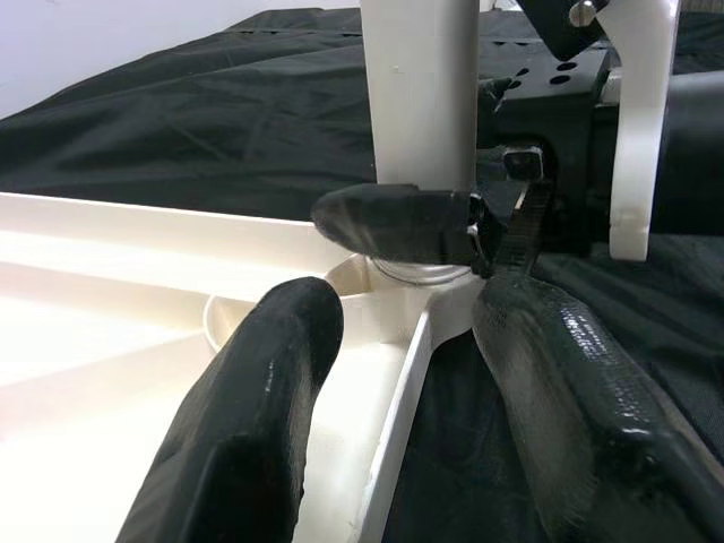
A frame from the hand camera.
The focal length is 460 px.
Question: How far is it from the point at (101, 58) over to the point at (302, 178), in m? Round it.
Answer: 0.36

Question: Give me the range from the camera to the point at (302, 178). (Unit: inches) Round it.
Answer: 11

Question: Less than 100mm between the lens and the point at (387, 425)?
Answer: no

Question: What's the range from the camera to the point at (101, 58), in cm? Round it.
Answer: 49

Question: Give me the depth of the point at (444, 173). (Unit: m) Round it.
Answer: 0.14

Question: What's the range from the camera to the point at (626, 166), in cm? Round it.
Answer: 11

